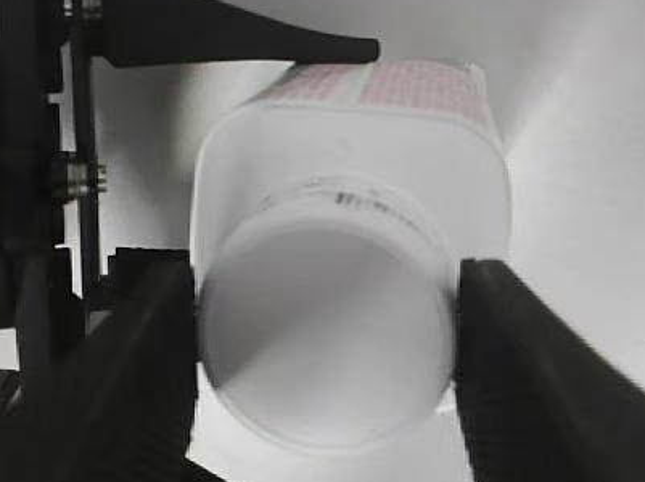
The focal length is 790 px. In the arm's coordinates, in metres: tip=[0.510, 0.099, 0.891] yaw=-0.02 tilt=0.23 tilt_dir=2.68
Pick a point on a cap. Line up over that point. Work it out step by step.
Cap: pixel (325, 339)
Spot straight below the gripper: (330, 321)
Gap right in the picture ~ 0.001 m
Gap up in the picture ~ 0.001 m
Picture right, in the arm's axes = (cos(yaw), sin(yaw)) = (cos(-0.02), sin(-0.02)) = (1.000, -0.020)
Picture up, in the arm's axes = (-sin(yaw), cos(yaw)) = (0.020, 1.000)
Move = gap right * picture right + gap up * picture up = 0.001 * (1.000, -0.020) + 0.001 * (0.020, 1.000) = (0.001, 0.001) m
Target = tip + move = (0.510, 0.099) + (0.001, 0.001) = (0.511, 0.100) m
Distance to move = sqrt(0.001**2 + 0.001**2) = 0.001 m
Lined up to begin with (within 0.02 m)? 0.001 < 0.02, so yes
